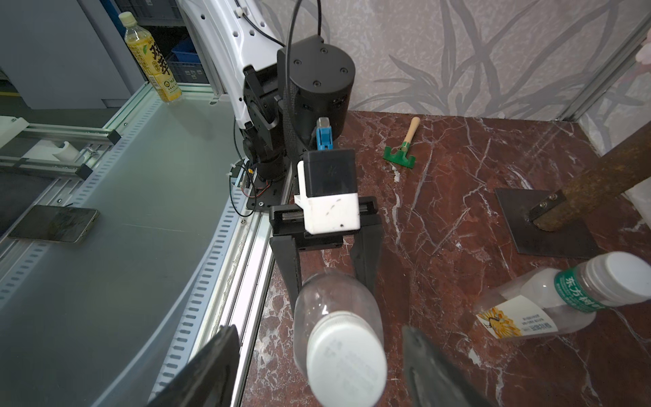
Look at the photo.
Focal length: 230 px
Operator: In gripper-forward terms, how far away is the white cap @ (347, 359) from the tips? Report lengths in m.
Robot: roughly 0.006 meters
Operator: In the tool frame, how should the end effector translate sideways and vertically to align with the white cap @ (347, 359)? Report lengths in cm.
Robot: 1.4 centimeters to the right, 2.5 centimeters down
